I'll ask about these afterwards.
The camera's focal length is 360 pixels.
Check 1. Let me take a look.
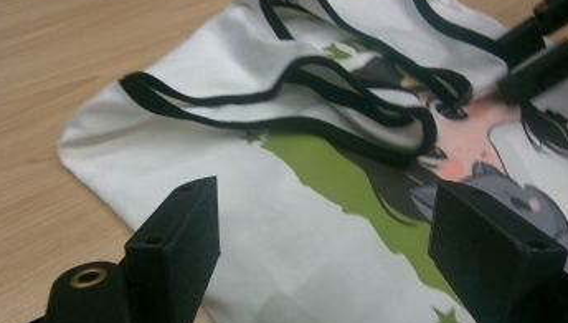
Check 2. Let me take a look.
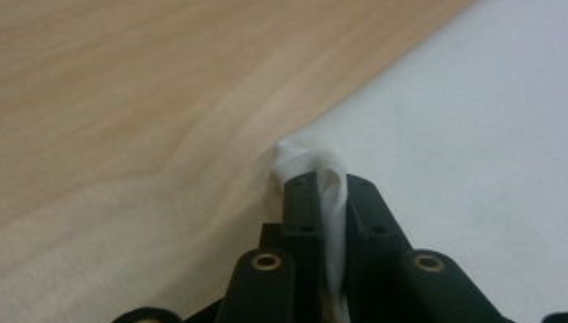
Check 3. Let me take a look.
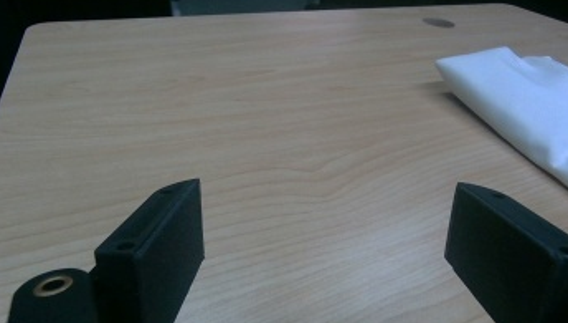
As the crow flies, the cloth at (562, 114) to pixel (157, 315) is 0.32 meters.
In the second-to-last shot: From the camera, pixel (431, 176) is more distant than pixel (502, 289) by 0.02 meters.
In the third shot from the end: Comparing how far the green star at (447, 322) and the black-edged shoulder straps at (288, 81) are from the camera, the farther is the black-edged shoulder straps.
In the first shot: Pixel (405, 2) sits 0.32 meters from the camera.
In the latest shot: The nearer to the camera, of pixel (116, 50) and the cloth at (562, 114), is the cloth at (562, 114).
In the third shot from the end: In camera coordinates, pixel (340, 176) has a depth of 0.18 meters.
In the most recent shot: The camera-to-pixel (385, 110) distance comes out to 0.32 meters.
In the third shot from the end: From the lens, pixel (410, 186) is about 0.17 meters away.
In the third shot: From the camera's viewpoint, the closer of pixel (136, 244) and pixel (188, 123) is pixel (136, 244).
